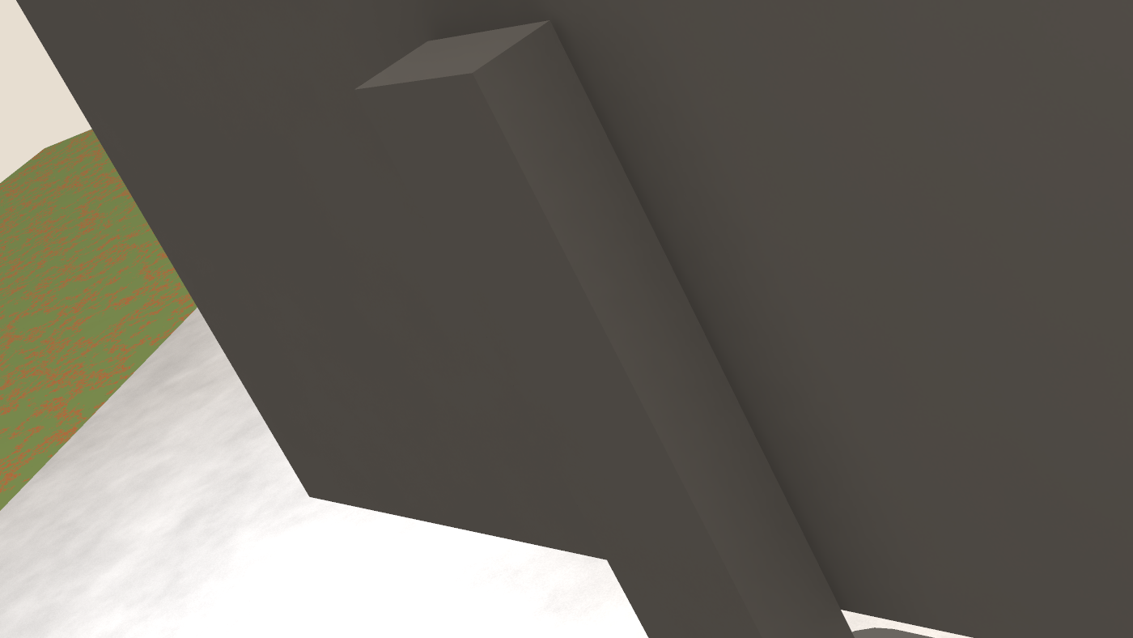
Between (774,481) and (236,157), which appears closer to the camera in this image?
(774,481)

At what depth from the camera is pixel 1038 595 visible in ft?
1.49

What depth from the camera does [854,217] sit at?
42.4cm

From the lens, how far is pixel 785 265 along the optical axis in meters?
0.45

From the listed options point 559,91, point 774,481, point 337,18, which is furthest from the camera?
point 337,18

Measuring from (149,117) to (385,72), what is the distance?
198 millimetres

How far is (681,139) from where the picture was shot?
1.489 ft

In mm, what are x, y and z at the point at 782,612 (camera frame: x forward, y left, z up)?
(508, -55, -74)

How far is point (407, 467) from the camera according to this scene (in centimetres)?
68.0

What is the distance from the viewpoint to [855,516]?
49.2 centimetres

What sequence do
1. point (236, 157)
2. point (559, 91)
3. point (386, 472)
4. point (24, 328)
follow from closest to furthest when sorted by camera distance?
point (559, 91) → point (236, 157) → point (386, 472) → point (24, 328)

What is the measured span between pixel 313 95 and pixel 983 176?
9.60 inches

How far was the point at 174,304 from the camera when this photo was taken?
4.34 meters

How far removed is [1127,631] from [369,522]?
0.61 meters

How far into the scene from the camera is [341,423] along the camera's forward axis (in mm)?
700

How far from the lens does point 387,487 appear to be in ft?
2.31

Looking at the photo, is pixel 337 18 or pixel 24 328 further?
pixel 24 328

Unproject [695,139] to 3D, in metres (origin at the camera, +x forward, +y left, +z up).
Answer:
(0.450, -0.029, 0.040)

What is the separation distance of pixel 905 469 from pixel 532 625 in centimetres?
38.7

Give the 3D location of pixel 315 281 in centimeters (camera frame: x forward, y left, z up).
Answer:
(64.7, 8.1, 1.2)

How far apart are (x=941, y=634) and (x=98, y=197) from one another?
17.704 feet

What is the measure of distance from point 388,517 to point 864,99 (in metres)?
0.63
